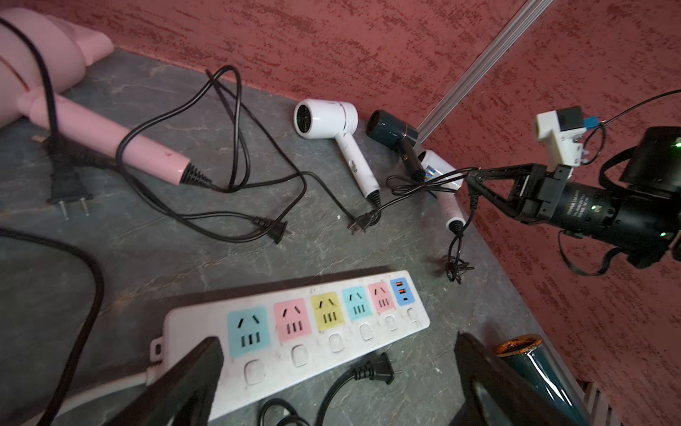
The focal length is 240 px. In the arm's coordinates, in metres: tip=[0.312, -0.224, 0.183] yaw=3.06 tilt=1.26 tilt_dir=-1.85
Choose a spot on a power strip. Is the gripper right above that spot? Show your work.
Power strip: at (287, 334)
Going straight down, the gripper lands at: (245, 393)
Error right in the picture ≈ 0.027 m
Error up in the picture ≈ 0.044 m
Picture right, in the arm's axes = (cos(yaw), sin(yaw)) = (cos(3.06), sin(3.06)) = (-0.997, 0.082)
Picture up, in the arm's axes = (-sin(yaw), cos(yaw)) = (-0.082, -0.997)
Move = error right * picture right + error up * picture up = 0.027 * (-0.997, 0.082) + 0.044 * (-0.082, -0.997) = (-0.031, -0.042) m
Target = tip + move = (0.312, -0.224) + (-0.031, -0.042) = (0.281, -0.266) m
Distance to move = sqrt((-0.031)^2 + (-0.042)^2) = 0.052 m
Lined up (within 0.02 m)? 0.052 >= 0.02, so no
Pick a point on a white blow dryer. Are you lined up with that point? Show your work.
White blow dryer: at (322, 119)
Going straight down, the gripper lands at: (245, 393)
Error right in the picture ≈ 0.034 m
Error up in the picture ≈ 0.377 m
Picture right, in the arm's axes = (cos(yaw), sin(yaw)) = (cos(3.06), sin(3.06)) = (-0.997, 0.082)
Picture up, in the arm's axes = (-sin(yaw), cos(yaw)) = (-0.082, -0.997)
Move = error right * picture right + error up * picture up = 0.034 * (-0.997, 0.082) + 0.377 * (-0.082, -0.997) = (-0.065, -0.373) m
Target = tip + move = (0.312, -0.224) + (-0.065, -0.373) = (0.247, -0.597) m
Distance to move = sqrt((-0.065)^2 + (-0.373)^2) = 0.379 m
Lined up (within 0.02 m)? 0.379 >= 0.02, so no
